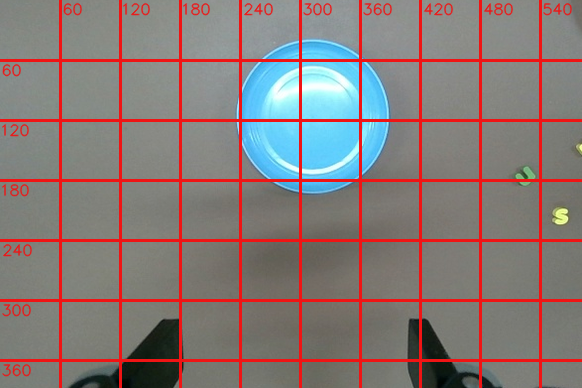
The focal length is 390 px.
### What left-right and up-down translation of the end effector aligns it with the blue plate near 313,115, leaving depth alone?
0.001 m right, 0.120 m up

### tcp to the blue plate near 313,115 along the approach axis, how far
0.362 m

